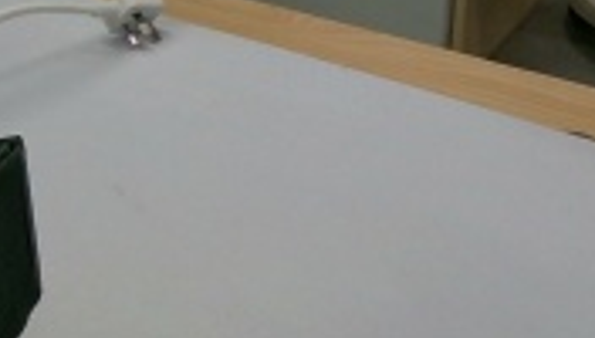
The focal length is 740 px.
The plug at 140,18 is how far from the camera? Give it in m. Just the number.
0.496
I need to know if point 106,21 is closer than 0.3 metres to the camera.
Nope.
